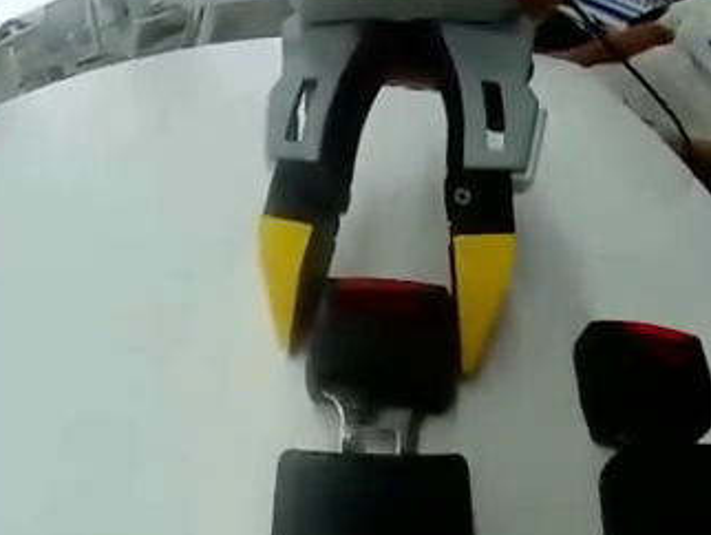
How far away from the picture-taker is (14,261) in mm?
235

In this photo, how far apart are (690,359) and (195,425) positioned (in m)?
0.183

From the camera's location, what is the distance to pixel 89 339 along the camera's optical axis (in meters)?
0.185

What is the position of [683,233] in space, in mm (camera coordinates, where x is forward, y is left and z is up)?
(259, -216, 38)

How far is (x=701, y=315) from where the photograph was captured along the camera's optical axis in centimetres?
20.1

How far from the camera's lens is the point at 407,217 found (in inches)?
9.65

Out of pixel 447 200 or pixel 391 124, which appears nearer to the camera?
pixel 447 200

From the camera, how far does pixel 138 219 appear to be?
0.832 feet

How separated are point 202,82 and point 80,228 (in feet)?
0.839

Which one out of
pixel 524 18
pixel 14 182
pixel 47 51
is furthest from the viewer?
pixel 47 51

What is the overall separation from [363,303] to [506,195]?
0.205ft

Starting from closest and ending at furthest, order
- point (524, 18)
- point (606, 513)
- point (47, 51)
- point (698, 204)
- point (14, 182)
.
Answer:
point (606, 513) < point (524, 18) < point (698, 204) < point (14, 182) < point (47, 51)

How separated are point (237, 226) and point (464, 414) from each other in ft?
0.495

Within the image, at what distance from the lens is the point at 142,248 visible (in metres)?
0.232

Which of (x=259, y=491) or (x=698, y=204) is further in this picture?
(x=698, y=204)

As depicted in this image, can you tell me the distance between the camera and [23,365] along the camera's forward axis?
17.5 cm

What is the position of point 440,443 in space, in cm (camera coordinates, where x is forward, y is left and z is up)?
(14.7, -2.9, -5.8)

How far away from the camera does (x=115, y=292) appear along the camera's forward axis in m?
0.207

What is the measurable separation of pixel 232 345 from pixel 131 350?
4.6 centimetres

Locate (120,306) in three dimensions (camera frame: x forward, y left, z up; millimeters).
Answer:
(199, 110, -13)

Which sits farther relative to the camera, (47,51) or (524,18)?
(47,51)

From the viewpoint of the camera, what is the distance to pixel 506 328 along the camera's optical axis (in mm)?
188
